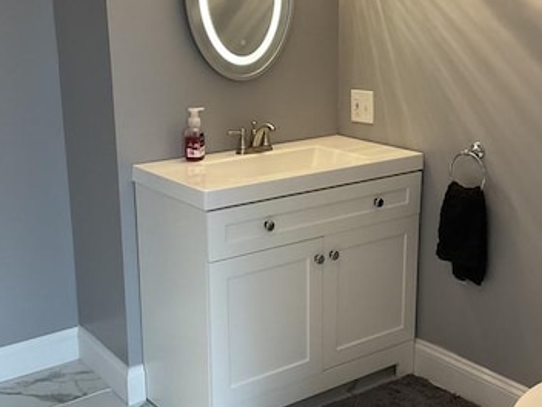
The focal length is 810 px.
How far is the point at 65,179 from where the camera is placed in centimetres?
300

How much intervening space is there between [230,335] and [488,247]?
2.88 feet

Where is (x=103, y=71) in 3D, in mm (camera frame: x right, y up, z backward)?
(-533, 421, -2587)

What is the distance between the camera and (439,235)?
2662 mm

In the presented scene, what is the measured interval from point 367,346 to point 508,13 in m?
1.20

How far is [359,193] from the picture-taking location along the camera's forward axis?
2630 millimetres

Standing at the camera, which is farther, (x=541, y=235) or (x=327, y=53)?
(x=327, y=53)

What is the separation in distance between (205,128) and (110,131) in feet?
1.11

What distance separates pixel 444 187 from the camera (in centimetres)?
271

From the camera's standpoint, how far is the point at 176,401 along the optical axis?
2.66 meters

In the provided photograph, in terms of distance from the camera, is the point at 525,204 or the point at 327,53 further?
the point at 327,53

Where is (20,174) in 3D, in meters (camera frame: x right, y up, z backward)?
(-0.90, 0.10, -2.91)

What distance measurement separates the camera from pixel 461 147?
262cm

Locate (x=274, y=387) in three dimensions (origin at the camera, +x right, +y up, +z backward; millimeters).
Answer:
(13, -591, -2596)

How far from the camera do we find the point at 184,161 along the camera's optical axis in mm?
2699

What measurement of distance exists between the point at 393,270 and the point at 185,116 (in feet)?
2.93

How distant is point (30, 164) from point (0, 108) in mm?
224

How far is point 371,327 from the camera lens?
9.20 feet

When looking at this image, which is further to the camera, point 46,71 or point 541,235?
point 46,71

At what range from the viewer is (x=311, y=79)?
3019 mm

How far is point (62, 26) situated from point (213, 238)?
1.03 metres
